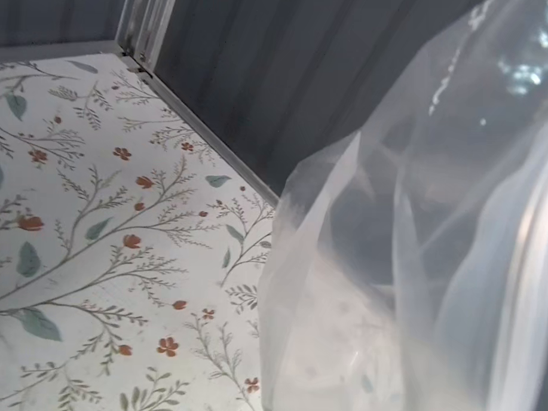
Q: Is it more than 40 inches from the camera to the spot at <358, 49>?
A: no
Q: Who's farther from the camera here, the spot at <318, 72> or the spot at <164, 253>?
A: the spot at <318, 72>
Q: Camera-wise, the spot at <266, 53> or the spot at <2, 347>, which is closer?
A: the spot at <2, 347>
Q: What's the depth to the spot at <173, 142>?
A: 21.4 inches
